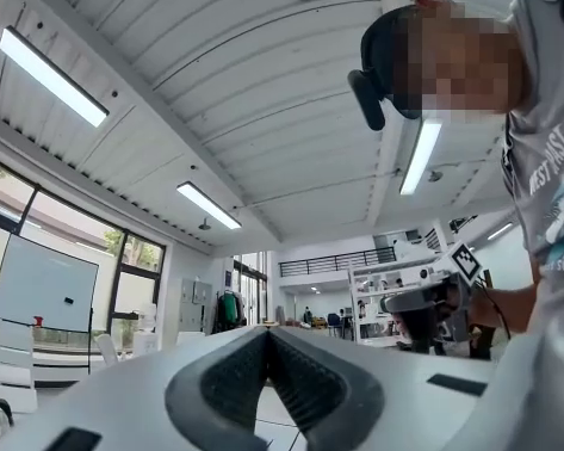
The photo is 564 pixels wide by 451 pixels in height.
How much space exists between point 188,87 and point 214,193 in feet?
5.072

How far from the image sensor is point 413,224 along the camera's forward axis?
3268 millimetres

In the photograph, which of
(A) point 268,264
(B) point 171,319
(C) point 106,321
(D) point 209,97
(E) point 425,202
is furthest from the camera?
(A) point 268,264

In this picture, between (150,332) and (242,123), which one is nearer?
(242,123)

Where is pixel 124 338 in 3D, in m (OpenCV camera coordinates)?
(-2.671, 1.917, 2.035)

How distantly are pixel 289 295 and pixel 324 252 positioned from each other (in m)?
1.984

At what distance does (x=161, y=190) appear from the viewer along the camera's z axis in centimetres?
231.1

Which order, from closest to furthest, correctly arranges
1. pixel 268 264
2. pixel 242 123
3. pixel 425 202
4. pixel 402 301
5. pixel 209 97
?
1. pixel 402 301
2. pixel 209 97
3. pixel 242 123
4. pixel 425 202
5. pixel 268 264

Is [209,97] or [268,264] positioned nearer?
[209,97]

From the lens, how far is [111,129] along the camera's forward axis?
4.256ft

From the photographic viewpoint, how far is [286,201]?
2.878 meters

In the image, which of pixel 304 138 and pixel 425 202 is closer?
pixel 304 138

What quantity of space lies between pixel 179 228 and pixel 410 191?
4130mm

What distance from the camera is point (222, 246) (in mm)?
4433

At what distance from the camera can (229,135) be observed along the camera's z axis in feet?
5.630

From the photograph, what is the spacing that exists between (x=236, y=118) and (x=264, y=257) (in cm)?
497.0

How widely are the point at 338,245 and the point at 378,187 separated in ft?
12.737

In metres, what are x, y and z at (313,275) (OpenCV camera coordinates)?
(1.045, 1.626, 5.793)

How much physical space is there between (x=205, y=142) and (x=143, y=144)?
73.1cm

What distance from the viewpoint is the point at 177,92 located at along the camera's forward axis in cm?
121.3

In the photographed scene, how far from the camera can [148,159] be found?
1.778 m

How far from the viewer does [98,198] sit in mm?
1913

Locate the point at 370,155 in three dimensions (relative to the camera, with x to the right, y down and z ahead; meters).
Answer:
(1.103, -0.873, 2.104)
